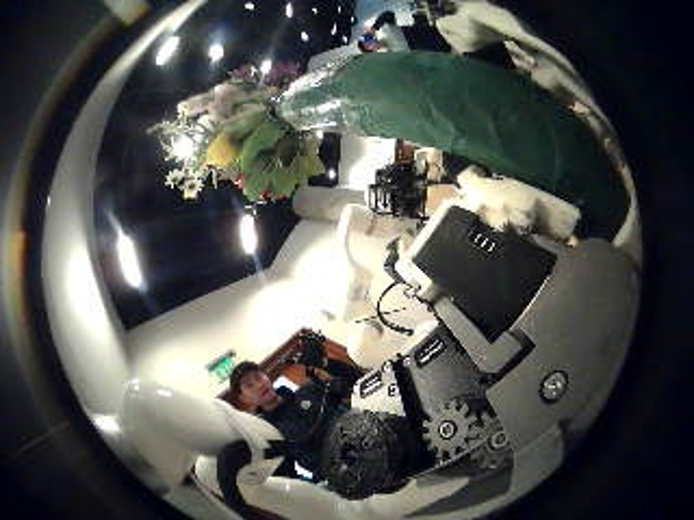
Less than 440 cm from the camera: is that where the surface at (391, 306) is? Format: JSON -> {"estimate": true}
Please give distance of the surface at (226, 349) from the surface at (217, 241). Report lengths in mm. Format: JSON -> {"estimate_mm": 1706}
